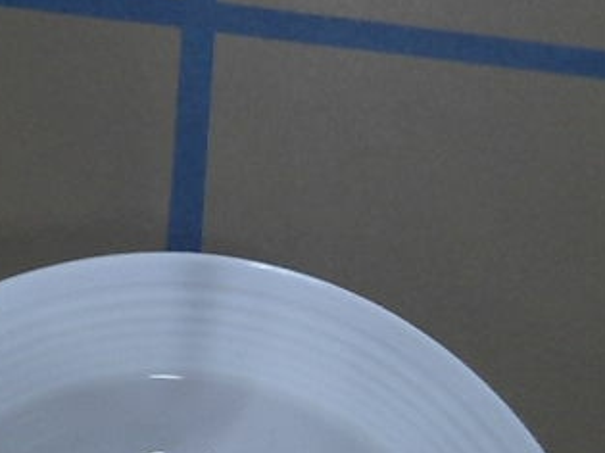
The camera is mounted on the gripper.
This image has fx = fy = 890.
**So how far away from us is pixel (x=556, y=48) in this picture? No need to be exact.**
about 0.30 metres

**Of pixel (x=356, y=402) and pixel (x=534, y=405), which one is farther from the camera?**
pixel (x=534, y=405)

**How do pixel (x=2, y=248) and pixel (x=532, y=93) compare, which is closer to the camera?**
pixel (x=2, y=248)

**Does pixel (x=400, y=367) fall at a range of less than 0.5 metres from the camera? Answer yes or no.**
yes

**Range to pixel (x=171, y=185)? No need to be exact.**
about 0.25 metres

